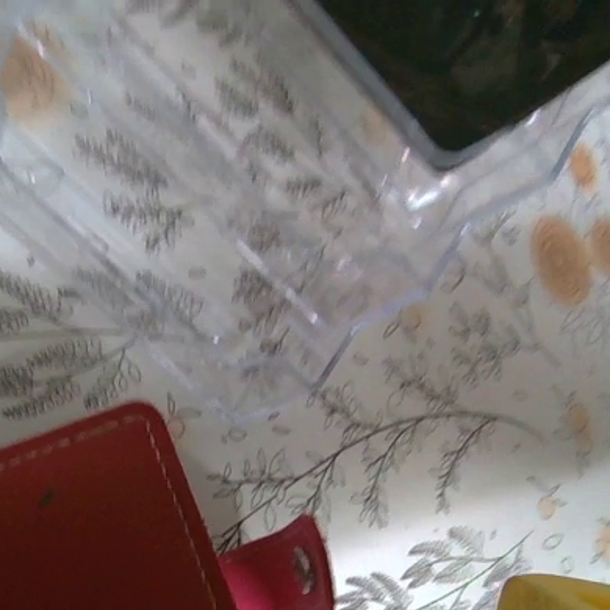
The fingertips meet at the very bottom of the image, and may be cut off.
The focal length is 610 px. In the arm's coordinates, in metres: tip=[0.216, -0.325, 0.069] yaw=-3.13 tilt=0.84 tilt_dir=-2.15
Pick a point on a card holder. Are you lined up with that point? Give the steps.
Card holder: at (14, 595)
Spot straight below the gripper: (169, 583)
Offset right in the picture: about -0.028 m
Offset up in the picture: about -0.001 m
Picture right, in the arm's axes = (cos(yaw), sin(yaw)) = (cos(-3.13), sin(-3.13)) = (-1.000, -0.012)
Picture up, in the arm's axes = (-sin(yaw), cos(yaw)) = (0.012, -1.000)
Move = offset right * picture right + offset up * picture up = -0.028 * (-1.000, -0.012) + (-0.001) * (0.012, -1.000) = (0.028, 0.001) m
New position = tip + move = (0.216, -0.325) + (0.028, 0.001) = (0.244, -0.324) m
Length of the move = sqrt(0.028^2 + 0.001^2) = 0.028 m
Lined up (within 0.02 m)? 0.028 >= 0.02, so no
